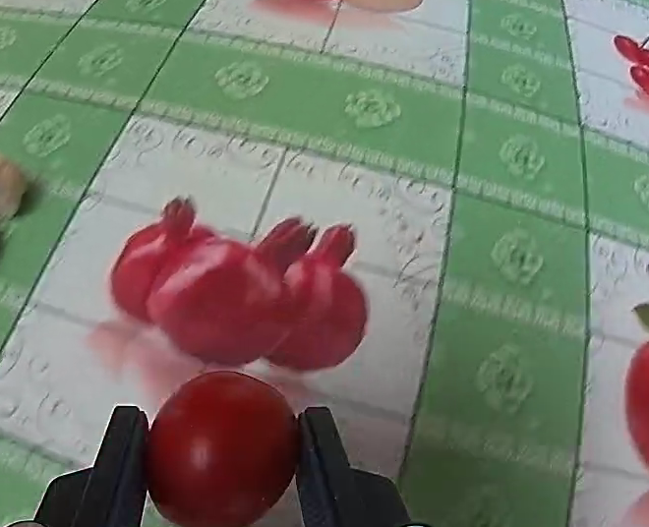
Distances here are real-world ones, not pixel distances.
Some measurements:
straight-line distance pixel (115, 187) to pixel (527, 439) - 172 millimetres.
straight-line distance pixel (375, 29) to pixel (404, 189) - 101 millimetres.
straight-line distance pixel (536, 45) to pixel (388, 93) - 99 millimetres.
pixel (375, 29)/pixel (527, 439) closer to camera - Pixel (527, 439).
farther target (pixel (115, 187), pixel (388, 93)) - Pixel (388, 93).
sensor-to-pixel (404, 189) distance - 229 millimetres.
distance camera to pixel (105, 455) - 95 millimetres.
distance from camera to pixel (536, 45) - 290 millimetres.
